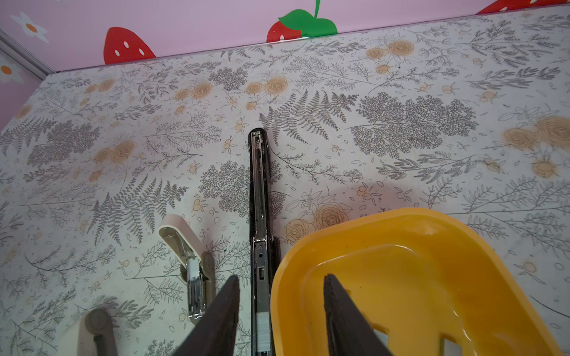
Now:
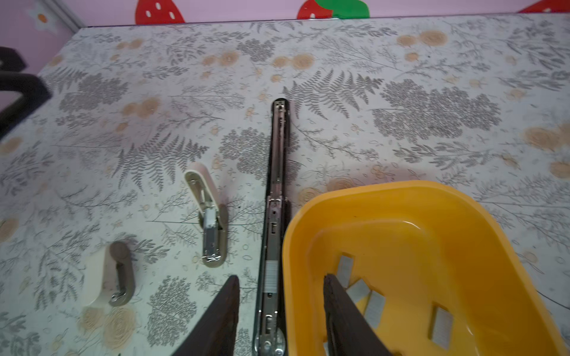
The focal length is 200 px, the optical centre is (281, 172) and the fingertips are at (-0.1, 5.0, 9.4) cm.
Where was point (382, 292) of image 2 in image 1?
[385, 329]
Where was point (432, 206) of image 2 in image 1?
[422, 231]
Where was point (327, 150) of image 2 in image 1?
[310, 176]
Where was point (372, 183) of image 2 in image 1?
[360, 210]
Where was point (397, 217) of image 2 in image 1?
[389, 242]
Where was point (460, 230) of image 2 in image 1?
[454, 254]
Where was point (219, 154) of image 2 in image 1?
[200, 193]
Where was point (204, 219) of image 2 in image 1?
[187, 271]
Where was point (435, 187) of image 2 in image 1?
[424, 214]
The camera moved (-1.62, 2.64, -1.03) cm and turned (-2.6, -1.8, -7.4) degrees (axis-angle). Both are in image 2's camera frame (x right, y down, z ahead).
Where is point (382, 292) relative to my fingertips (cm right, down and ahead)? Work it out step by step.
Same point in image 1: (385, 329)
Lens distortion: small
With the camera's turn undone = (385, 329) rotated by (2.6, 1.8, 7.4) degrees = (369, 329)
Disparity in y = 329 − 292 = 37 px
Pixels from centre = 329 − 172 = 157 px
Depth = (focal length × move down − pixels from centre × move ahead) ÷ disparity = (200 × 2.64 − 157 × (-1.03)) ÷ 37 = (528 − (-161.71)) ÷ 37 = 689.71 ÷ 37 = 18.6 cm
Right of the camera ≈ 9.5 cm
Down from the camera ≈ 10.5 cm
From the fingertips = (right, down, depth) − fingertips = (9.5, 10.5, 18.6) − (-0.1, 5.0, 9.4) = (9.6, 5.5, 9.2) cm
Between the fingers? no
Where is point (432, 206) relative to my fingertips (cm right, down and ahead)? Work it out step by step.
Same point in image 1: (422, 231)
Lens distortion: small
With the camera's turn undone = (422, 231) rotated by (2.6, 1.8, 7.4) degrees = (421, 241)
Disparity in y = 241 − 206 = 35 px
Pixels from centre = 241 − 172 = 69 px
Depth = (focal length × move down − pixels from centre × move ahead) ÷ disparity = (200 × 2.64 − 69 × (-1.03)) ÷ 35 = (528 − (-71.07)) ÷ 35 = 599.07 ÷ 35 = 17.1 cm
Right of the camera ≈ 12.9 cm
Down from the camera ≈ 2.7 cm
From the fingertips = (right, down, depth) − fingertips = (12.9, 2.7, 17.1) − (-0.1, 5.0, 9.4) = (13.0, -2.3, 7.7) cm
Between the fingers? no
